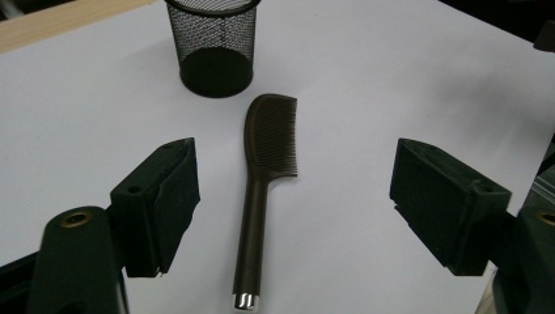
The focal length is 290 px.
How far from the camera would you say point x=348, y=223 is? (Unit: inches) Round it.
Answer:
10in
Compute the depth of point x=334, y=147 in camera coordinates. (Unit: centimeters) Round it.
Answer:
29cm
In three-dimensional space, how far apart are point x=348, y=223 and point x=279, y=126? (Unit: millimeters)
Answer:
116mm
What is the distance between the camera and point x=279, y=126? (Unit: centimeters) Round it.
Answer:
29cm
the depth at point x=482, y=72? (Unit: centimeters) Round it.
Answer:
39cm
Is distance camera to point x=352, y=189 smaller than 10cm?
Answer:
no
